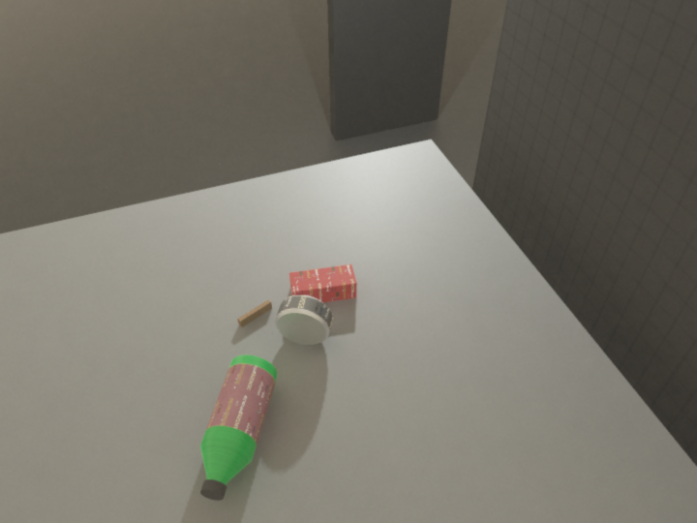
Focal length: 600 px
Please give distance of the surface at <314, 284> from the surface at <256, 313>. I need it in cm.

Approx. 10.5 centimetres.

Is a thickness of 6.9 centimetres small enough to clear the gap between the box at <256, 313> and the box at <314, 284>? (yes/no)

No.

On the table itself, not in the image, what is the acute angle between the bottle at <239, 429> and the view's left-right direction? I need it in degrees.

Approx. 80 deg.

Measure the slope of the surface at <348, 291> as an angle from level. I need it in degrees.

Approx. 90 deg.

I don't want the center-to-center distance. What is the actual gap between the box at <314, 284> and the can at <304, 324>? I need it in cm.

Approx. 4.0 centimetres.

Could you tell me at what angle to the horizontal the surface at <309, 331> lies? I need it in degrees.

Approx. 90 deg.

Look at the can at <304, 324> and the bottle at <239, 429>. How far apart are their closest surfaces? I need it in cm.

Approx. 7.8 centimetres.

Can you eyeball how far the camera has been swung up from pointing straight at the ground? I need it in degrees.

Approx. 44 deg.

